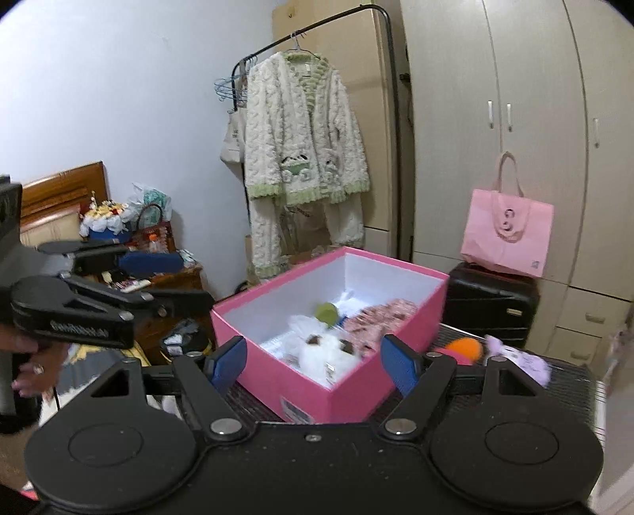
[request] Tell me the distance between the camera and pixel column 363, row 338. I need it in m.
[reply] 0.406
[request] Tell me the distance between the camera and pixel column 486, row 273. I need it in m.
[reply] 0.911
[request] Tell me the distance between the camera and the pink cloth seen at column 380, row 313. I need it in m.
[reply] 0.431
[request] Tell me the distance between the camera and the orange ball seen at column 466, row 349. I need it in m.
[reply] 0.370
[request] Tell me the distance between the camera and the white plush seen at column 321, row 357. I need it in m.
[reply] 0.330
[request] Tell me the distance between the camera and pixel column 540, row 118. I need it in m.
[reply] 0.681
